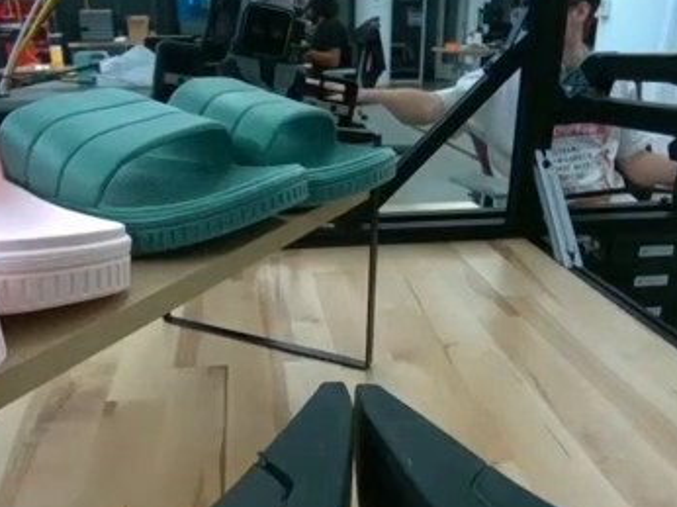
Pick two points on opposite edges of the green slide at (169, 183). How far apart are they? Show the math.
Real span ≈ 14.5 cm
Opposite edges: (24, 107), (248, 225)
Apparent span = √((248 - 24)² + (225 - 107)²) = 253 px
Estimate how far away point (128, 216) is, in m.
0.314
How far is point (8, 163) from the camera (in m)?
0.353
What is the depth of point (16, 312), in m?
0.254
